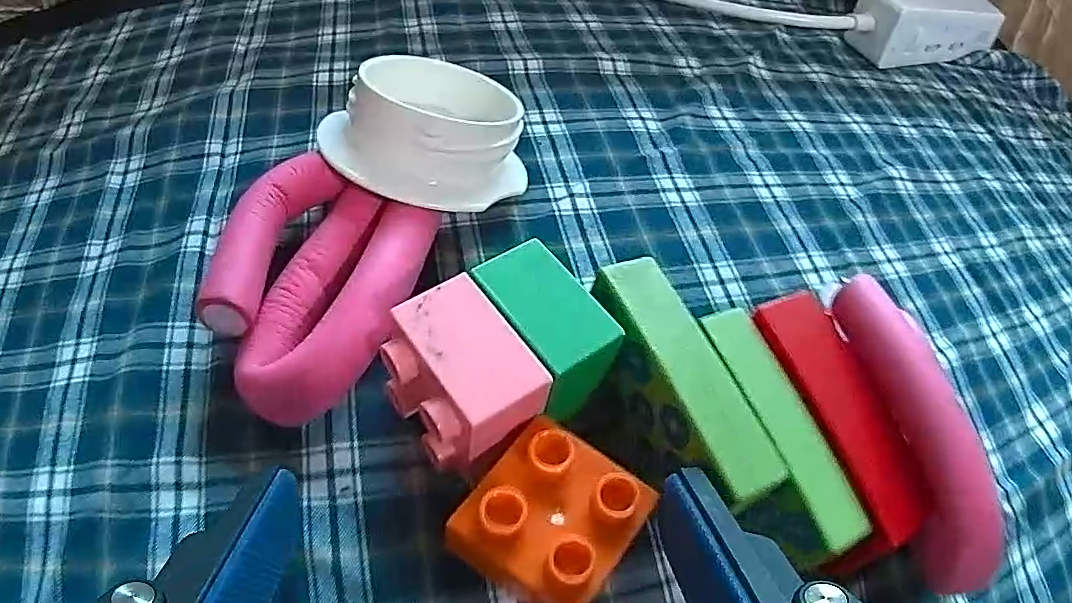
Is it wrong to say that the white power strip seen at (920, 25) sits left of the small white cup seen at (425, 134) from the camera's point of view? Yes
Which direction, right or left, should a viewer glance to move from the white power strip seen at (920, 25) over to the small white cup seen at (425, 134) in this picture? Left
